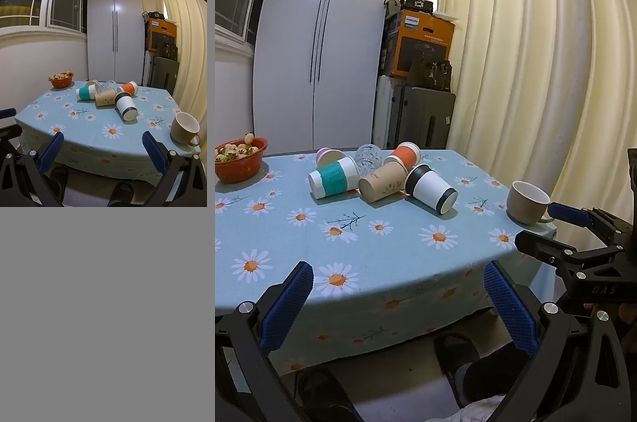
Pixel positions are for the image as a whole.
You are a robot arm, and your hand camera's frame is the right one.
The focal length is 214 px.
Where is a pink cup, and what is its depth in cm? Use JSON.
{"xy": [329, 156], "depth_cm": 44.3}
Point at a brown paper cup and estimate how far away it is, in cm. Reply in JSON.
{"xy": [383, 182], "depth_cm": 40.5}
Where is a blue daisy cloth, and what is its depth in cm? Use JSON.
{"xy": [330, 235], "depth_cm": 32.6}
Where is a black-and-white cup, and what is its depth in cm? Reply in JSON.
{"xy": [432, 188], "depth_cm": 40.2}
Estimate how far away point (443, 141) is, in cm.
145.0
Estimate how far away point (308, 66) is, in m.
1.24
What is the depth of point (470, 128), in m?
1.28
